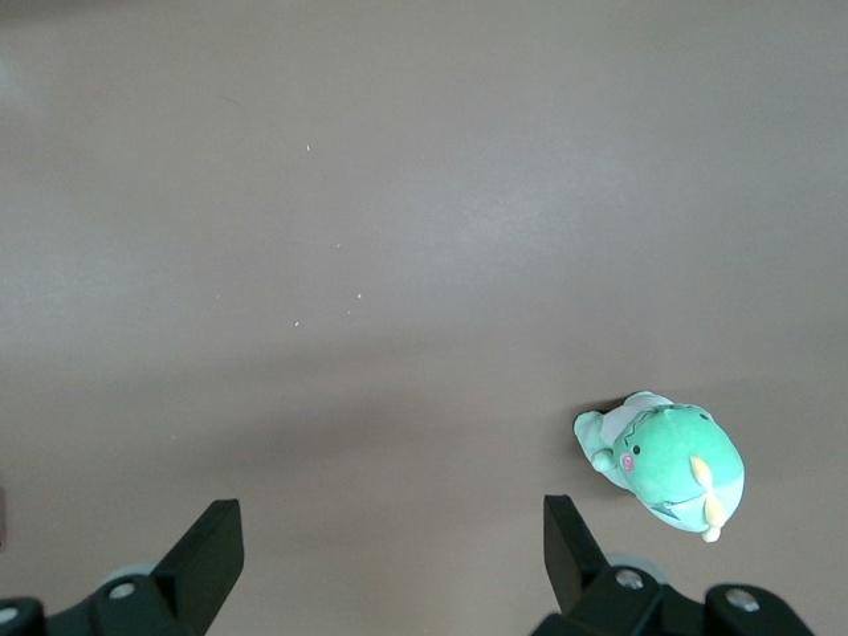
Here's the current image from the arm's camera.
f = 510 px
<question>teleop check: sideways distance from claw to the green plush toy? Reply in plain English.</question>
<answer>It comes to 21.6 cm right.</answer>
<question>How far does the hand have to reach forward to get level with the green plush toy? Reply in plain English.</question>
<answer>About 26.8 cm along the axis.</answer>
